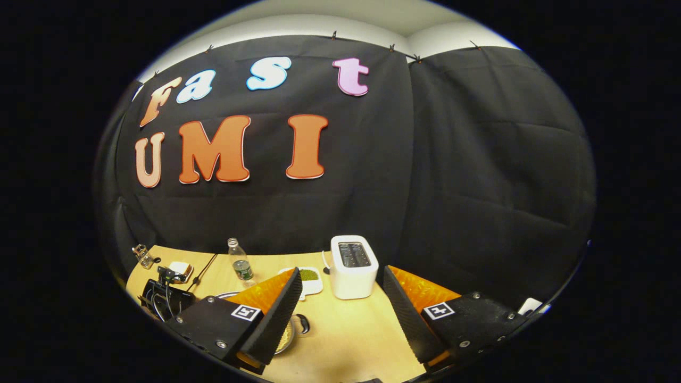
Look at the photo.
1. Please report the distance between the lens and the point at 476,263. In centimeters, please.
49.6 centimeters.
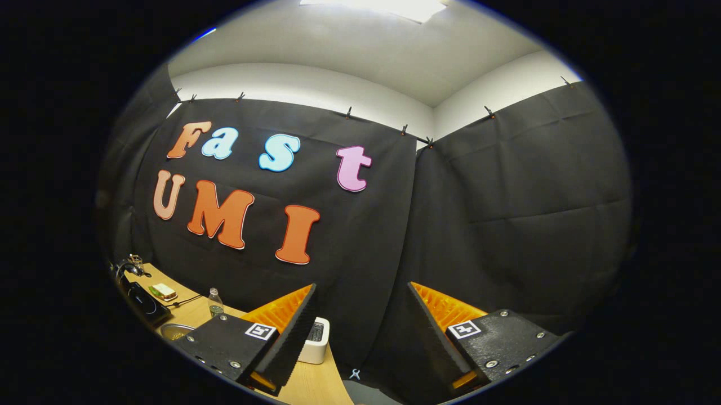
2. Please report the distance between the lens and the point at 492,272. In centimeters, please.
44.3 centimeters.
